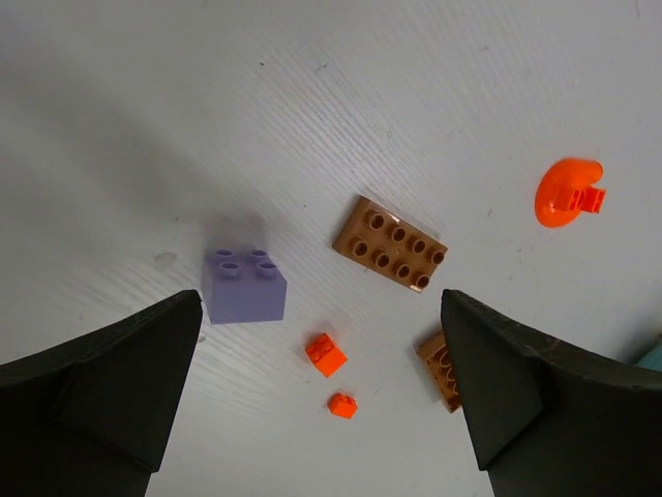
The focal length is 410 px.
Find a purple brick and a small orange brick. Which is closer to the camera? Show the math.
Purple brick: pixel (244, 287), depth ≈ 16.6 cm
Small orange brick: pixel (327, 357), depth ≈ 21.9 cm
Compare the depths: 16.6 < 21.9
Closer to the camera: purple brick
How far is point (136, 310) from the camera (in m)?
0.18
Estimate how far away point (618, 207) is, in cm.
29.9
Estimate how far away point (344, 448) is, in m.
0.27
